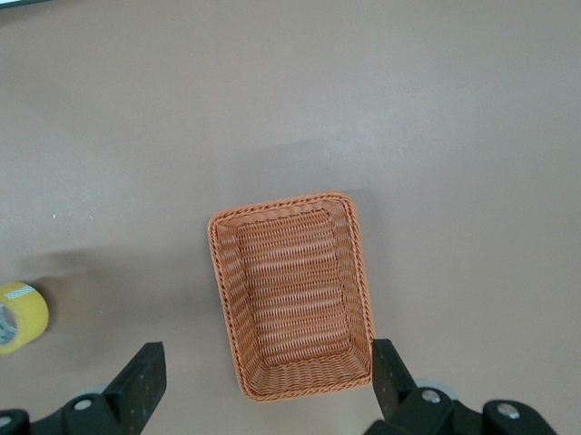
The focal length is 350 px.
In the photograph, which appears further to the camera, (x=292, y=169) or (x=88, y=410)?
(x=292, y=169)

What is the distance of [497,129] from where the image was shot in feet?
1.95

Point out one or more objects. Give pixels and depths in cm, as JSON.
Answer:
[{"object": "tape", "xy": [21, 315], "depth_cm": 58.3}]

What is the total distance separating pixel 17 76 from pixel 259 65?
427 millimetres

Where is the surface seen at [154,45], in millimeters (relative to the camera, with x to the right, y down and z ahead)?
(-237, -298, 599)

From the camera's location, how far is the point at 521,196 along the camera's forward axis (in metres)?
0.61

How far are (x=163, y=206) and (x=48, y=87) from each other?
0.948 feet

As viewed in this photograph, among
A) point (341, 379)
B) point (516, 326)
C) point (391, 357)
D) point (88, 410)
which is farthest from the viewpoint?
point (516, 326)

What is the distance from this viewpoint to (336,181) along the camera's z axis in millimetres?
616

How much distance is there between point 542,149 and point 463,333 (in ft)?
1.16

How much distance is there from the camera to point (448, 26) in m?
0.58

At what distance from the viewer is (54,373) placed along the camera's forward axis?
0.68 meters

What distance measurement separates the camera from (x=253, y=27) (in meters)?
0.59

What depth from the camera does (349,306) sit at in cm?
62.0

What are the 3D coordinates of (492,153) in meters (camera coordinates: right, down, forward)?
(0.344, -0.113, 0.601)

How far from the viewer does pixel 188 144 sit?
2.024ft

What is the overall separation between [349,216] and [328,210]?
59 millimetres

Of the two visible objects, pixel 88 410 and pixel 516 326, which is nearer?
pixel 88 410
